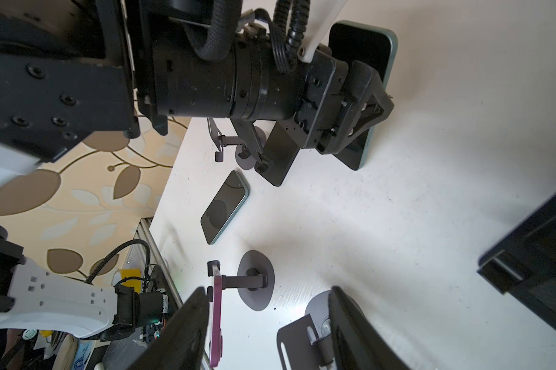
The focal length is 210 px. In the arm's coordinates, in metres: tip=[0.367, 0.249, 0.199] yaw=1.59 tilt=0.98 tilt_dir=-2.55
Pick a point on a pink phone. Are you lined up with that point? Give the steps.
Pink phone: at (216, 320)
Spot straight below the gripper: (373, 271)
Gap right in the picture ≈ -0.104 m
Gap up in the picture ≈ -0.036 m
Picture right, in the arm's axes = (cos(yaw), sin(yaw)) = (cos(1.59), sin(1.59)) = (-0.019, 1.000)
Picture up, in the arm's axes = (-sin(yaw), cos(yaw)) = (-1.000, -0.019)
Move = gap right · picture right + gap up · picture up = -0.104 · (-0.019, 1.000) + (-0.036) · (-1.000, -0.019) = (0.038, -0.103) m
Target = tip + move = (0.367, 0.249) + (0.038, -0.103) = (0.405, 0.146) m
Length of the move = √(0.038² + (-0.103)²) = 0.110 m
Lined up (within 0.02 m)? 0.110 ≥ 0.02, so no
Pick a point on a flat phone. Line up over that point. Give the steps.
Flat phone: at (225, 207)
Spot straight below the gripper: (373, 271)
Gap right in the picture ≈ -0.260 m
Gap up in the picture ≈ 0.098 m
Picture right, in the arm's axes = (cos(yaw), sin(yaw)) = (cos(1.59), sin(1.59)) = (-0.019, 1.000)
Picture up, in the arm's axes = (-sin(yaw), cos(yaw)) = (-1.000, -0.019)
Move = gap right · picture right + gap up · picture up = -0.260 · (-0.019, 1.000) + 0.098 · (-1.000, -0.019) = (-0.093, -0.262) m
Target = tip + move = (0.367, 0.249) + (-0.093, -0.262) = (0.274, -0.013) m
Length of the move = √((-0.093)² + (-0.262)²) = 0.278 m
Already lined up (within 0.02 m)? 0.278 ≥ 0.02, so no
